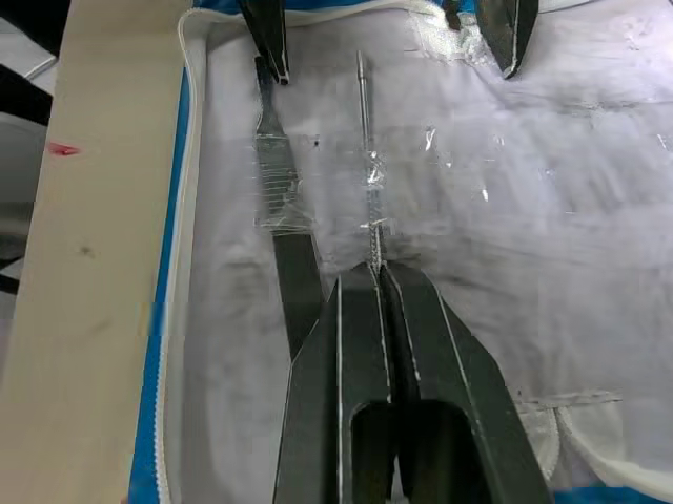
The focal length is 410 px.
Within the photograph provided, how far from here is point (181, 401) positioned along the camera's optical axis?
0.296 ft

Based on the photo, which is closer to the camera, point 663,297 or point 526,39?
point 663,297

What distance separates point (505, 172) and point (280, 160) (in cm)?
6.5

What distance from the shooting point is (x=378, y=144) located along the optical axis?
4.79 inches

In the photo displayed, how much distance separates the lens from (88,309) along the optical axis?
104 millimetres

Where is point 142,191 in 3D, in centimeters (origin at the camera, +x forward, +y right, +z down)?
(11.8, -5.5, -1.7)

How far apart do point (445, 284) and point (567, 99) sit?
80 mm

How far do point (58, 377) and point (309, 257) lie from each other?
0.067 metres

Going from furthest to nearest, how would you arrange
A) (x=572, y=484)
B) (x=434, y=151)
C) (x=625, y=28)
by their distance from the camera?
(x=625, y=28) → (x=434, y=151) → (x=572, y=484)

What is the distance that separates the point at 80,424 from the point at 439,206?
0.338 feet

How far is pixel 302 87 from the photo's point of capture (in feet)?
0.430

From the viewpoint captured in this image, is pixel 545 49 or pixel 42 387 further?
pixel 545 49

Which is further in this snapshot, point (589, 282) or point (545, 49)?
point (545, 49)

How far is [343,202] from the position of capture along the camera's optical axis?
11.2 cm

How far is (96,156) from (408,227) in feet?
0.315

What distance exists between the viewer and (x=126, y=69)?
0.140 m

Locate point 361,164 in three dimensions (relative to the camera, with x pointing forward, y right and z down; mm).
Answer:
(118, 8, -24)

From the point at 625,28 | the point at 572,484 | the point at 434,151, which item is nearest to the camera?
the point at 572,484

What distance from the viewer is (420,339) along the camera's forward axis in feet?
0.217

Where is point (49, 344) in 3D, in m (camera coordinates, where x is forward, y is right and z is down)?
(0.100, -0.070, 0.024)

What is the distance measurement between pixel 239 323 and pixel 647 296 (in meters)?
0.103

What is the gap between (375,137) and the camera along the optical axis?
4.84 inches

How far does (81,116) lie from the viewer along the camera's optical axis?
0.430 ft
